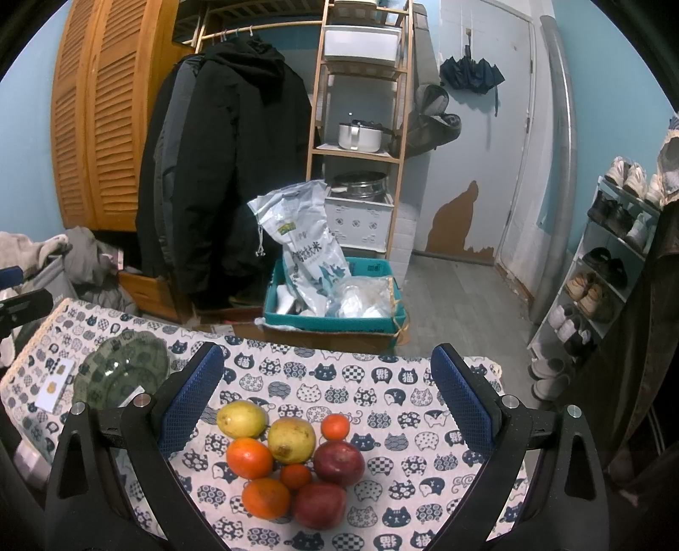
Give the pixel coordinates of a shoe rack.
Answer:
[607, 262]

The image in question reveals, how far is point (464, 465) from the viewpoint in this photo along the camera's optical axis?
0.954 ft

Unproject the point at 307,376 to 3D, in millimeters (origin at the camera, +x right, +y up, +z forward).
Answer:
(-37, -184, 444)

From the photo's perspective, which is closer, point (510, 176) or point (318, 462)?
point (318, 462)

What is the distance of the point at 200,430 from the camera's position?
0.318 metres

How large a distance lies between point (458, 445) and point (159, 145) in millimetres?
967

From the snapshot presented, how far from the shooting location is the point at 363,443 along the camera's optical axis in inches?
13.75

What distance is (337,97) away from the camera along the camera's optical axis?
88.8cm

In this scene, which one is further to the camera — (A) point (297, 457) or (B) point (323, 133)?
(B) point (323, 133)

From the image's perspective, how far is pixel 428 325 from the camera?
114.9 centimetres

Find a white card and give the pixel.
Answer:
(53, 392)

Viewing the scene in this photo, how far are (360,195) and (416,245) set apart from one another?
947 millimetres

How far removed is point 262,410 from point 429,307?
3.617 ft

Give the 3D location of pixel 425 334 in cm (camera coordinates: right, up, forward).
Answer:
(43.2, -27.0, 109.6)

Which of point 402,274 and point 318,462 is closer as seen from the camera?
point 318,462

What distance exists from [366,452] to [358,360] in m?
0.176

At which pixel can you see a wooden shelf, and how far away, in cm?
[357,153], 74.9 cm

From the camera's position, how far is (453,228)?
1.604 m

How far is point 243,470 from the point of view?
0.839 feet

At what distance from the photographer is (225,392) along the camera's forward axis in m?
0.389
